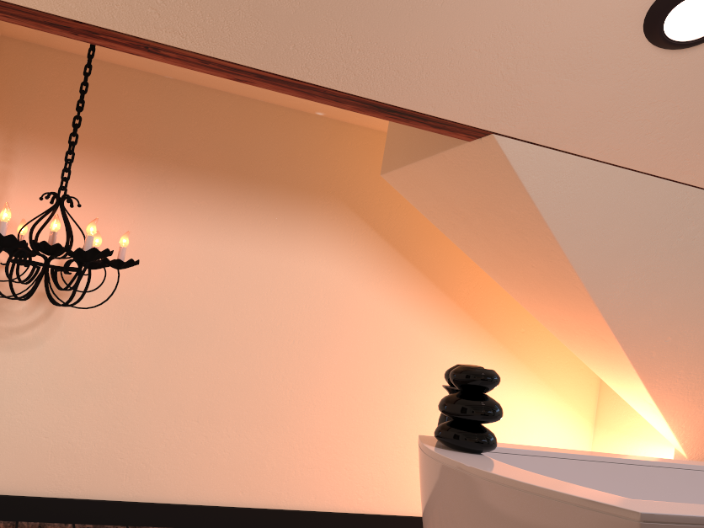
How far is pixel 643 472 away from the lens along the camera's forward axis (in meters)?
2.18

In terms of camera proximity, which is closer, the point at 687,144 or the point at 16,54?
the point at 687,144

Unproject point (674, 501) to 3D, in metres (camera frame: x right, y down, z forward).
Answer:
(0.96, 0.70, 2.22)

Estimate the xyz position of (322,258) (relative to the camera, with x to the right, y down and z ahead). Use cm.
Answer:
(-14, -3, 346)

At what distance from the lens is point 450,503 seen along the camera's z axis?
1.62 meters

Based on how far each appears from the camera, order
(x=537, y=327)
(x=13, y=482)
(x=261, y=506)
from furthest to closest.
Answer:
(x=537, y=327) → (x=261, y=506) → (x=13, y=482)

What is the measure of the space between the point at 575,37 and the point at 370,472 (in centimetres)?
225

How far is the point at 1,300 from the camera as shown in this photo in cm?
292

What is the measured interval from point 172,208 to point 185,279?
311 millimetres

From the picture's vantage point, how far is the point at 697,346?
306 cm

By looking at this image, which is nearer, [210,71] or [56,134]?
[210,71]

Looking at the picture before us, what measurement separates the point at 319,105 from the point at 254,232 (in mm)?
643

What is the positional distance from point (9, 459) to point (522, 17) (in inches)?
97.9

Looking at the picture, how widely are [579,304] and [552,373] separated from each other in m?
1.16

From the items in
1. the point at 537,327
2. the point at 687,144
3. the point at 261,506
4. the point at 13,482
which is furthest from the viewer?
the point at 537,327

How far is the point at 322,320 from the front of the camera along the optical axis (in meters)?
3.45

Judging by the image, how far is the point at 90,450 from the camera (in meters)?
3.03

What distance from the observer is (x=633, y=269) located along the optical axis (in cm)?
272

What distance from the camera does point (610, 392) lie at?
13.0 feet

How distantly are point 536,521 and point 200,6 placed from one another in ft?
4.57

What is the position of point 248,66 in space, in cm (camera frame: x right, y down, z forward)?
(-28, -52, 200)

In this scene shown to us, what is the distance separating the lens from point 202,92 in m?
3.31

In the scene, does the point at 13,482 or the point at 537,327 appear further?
the point at 537,327
